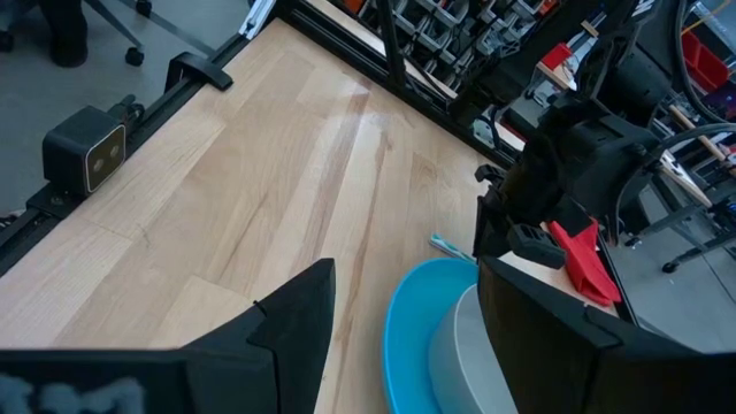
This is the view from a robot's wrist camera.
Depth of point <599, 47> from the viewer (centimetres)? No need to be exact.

Roughly 34 cm.

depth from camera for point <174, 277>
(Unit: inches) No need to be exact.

Roughly 11 in.

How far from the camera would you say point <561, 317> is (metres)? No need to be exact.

Its depth is about 0.07 m.

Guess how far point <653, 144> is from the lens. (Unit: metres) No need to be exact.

Looks like 0.29 m.

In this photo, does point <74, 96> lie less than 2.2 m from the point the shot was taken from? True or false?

True.

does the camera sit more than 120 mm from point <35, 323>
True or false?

True.

